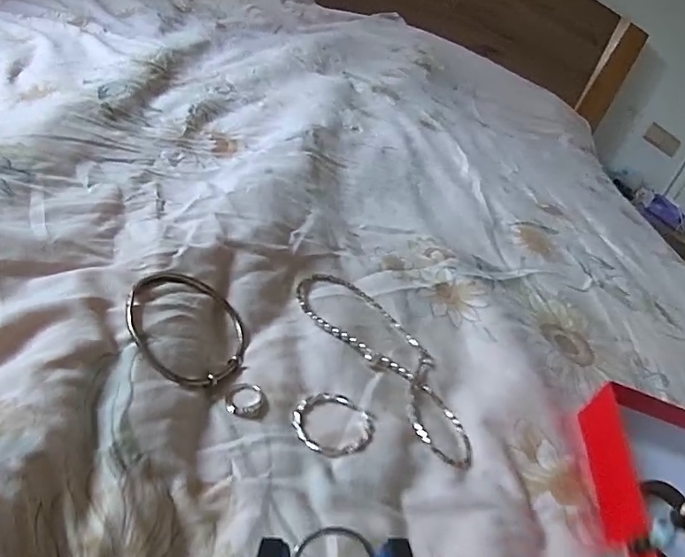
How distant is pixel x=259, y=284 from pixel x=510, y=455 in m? The estimated distance from pixel x=259, y=284 to pixel x=510, y=455 is 0.179 metres.
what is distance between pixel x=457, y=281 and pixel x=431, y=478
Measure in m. The segment joining pixel x=457, y=281 and pixel x=431, y=478 has a length of 0.187 metres.
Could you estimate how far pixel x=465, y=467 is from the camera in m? The estimated depth of pixel x=465, y=467 from the camera is 0.275 metres.
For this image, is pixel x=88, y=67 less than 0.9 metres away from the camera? Yes
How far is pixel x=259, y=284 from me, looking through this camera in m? Pixel x=259, y=284 lies at roughly 0.326 metres from the camera.
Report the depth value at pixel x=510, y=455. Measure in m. Along the camera's viewing axis, pixel x=510, y=455 is 0.291 metres out.
